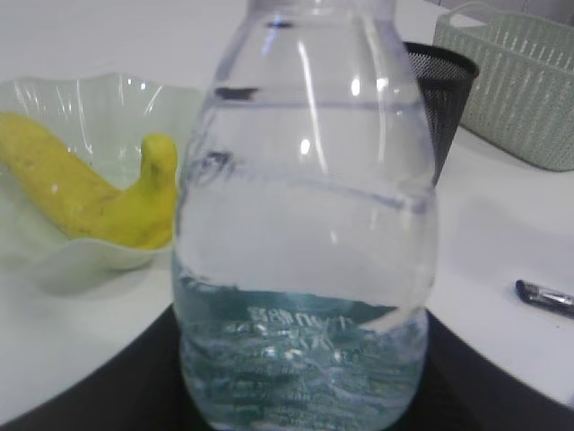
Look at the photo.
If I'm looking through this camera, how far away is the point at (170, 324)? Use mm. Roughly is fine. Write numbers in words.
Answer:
Ninety-five millimetres
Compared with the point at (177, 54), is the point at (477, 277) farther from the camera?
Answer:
No
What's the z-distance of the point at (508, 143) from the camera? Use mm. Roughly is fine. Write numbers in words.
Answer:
Four hundred twenty-three millimetres
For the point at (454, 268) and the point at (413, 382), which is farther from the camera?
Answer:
The point at (454, 268)
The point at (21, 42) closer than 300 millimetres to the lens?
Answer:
No
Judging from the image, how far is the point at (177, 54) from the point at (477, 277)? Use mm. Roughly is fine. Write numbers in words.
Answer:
Four hundred twenty-seven millimetres
